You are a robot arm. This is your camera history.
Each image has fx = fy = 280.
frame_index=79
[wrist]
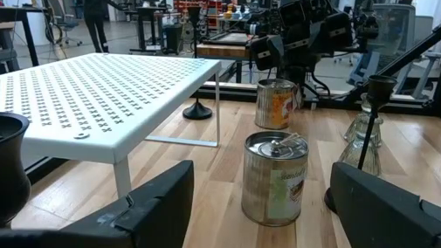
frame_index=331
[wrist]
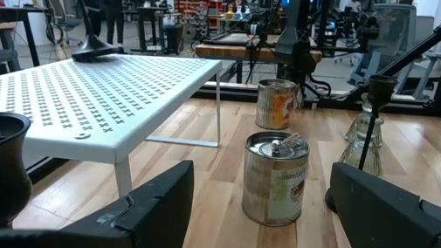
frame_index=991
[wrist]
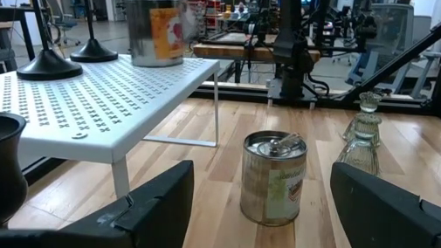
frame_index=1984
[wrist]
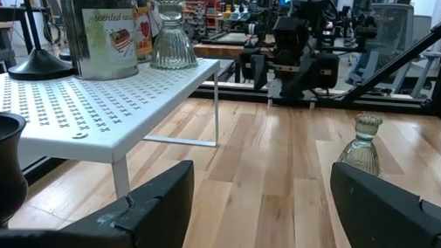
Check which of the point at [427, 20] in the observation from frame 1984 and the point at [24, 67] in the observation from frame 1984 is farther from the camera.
The point at [427, 20] in the observation from frame 1984
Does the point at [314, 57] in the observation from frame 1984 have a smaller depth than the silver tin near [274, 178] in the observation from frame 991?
No
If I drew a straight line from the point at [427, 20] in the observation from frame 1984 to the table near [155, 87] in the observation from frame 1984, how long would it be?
250.1 cm
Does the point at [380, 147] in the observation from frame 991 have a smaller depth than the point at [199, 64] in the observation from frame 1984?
No
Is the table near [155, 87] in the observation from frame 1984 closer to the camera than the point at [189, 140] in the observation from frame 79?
Yes
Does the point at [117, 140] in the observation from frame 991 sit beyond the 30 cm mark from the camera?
No
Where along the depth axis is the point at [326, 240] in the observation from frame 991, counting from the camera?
30.5 cm
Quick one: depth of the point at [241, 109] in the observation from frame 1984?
69.2 cm
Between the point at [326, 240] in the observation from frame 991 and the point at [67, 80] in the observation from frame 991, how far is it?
35.9 cm
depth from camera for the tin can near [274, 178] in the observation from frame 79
30.2 cm
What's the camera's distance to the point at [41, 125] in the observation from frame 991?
22.9 cm
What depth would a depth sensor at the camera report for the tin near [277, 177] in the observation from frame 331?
30.0 cm
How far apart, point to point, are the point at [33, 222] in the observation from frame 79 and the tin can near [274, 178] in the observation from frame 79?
27.6 cm
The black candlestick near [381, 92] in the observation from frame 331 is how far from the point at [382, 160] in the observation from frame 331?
22.0 cm
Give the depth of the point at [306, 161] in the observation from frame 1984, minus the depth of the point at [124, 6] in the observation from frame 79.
-343.0 cm
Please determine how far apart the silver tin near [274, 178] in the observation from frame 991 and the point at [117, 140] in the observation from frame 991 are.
17.2 cm
